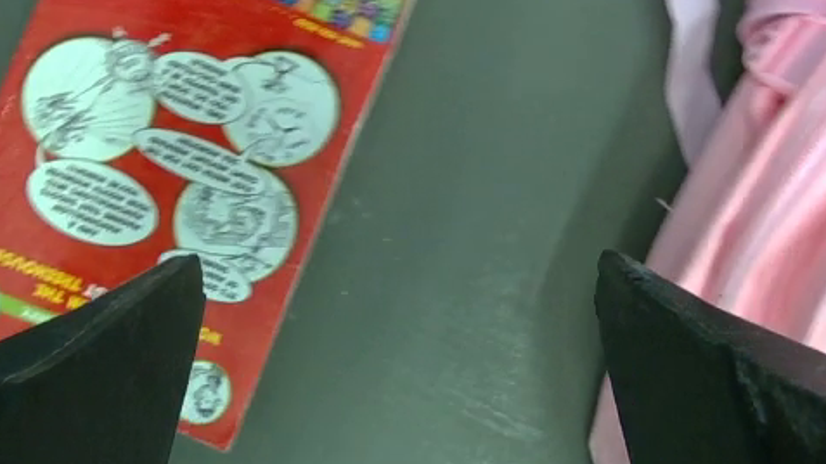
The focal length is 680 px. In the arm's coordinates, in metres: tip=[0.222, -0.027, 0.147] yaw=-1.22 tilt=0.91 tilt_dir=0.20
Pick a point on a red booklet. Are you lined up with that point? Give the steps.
Red booklet: pixel (167, 123)
Where the gripper would land if lowered vertically: (338, 239)
Gap right in the picture ≈ -0.066 m
Gap up in the picture ≈ 0.044 m
Picture right, in the arm's axes = (cos(yaw), sin(yaw)) = (cos(-1.22), sin(-1.22)) = (0.344, -0.939)
Picture up, in the arm's axes = (-sin(yaw), cos(yaw)) = (0.939, 0.344)
Move = gap right × picture right + gap up × picture up = -0.066 × (0.344, -0.939) + 0.044 × (0.939, 0.344) = (0.019, 0.077) m
Target = tip + move = (0.222, -0.027) + (0.019, 0.077) = (0.241, 0.050) m
Length of the move = √(0.019² + 0.077²) = 0.079 m
Lined up (within 0.02 m)? 0.079 ≥ 0.02, so no
